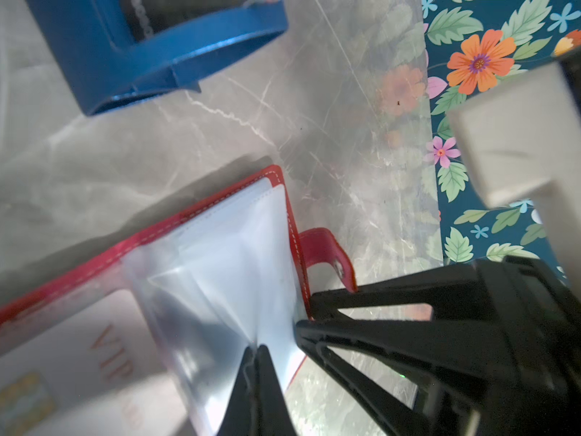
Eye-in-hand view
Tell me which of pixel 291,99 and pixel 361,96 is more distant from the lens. pixel 361,96
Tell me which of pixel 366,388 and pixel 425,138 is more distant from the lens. pixel 425,138
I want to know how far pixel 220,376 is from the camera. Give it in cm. 9.1
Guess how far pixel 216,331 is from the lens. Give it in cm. 9.1
